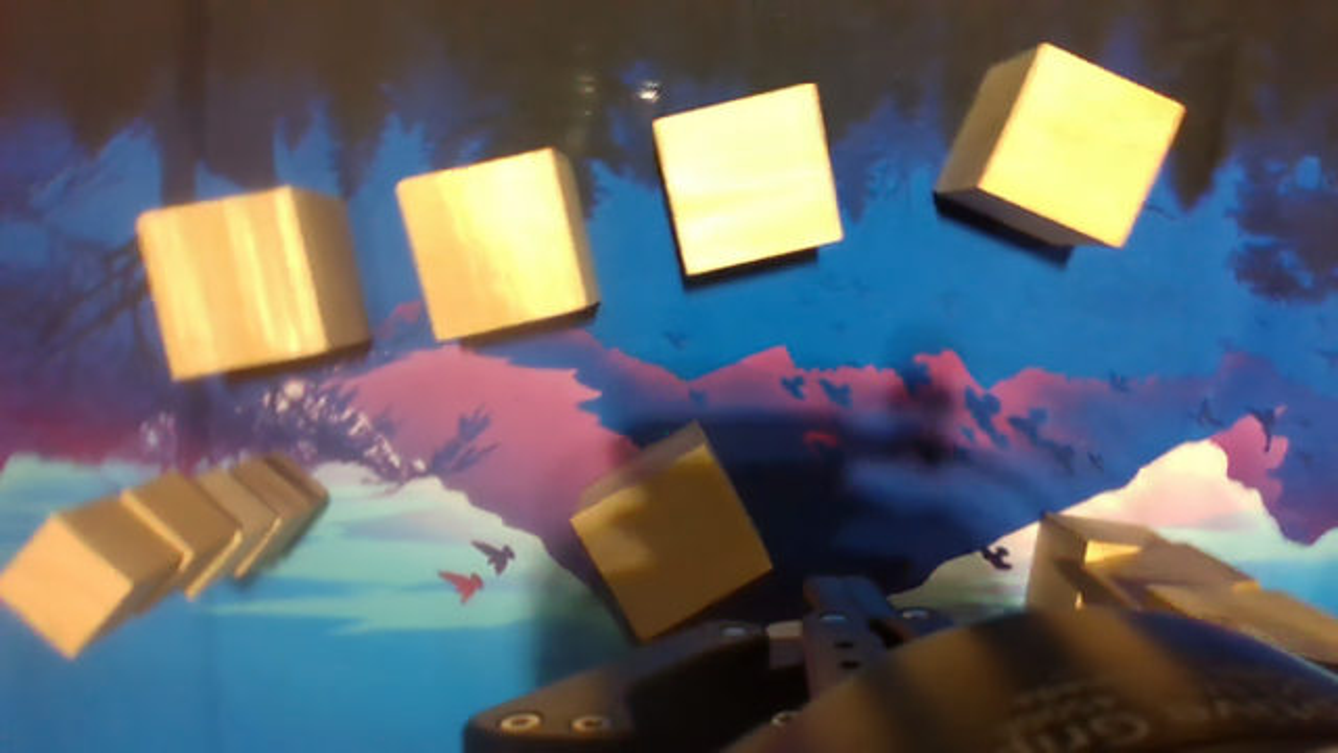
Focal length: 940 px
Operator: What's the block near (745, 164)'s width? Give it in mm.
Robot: 62mm
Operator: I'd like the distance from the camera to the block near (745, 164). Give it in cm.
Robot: 35.3cm
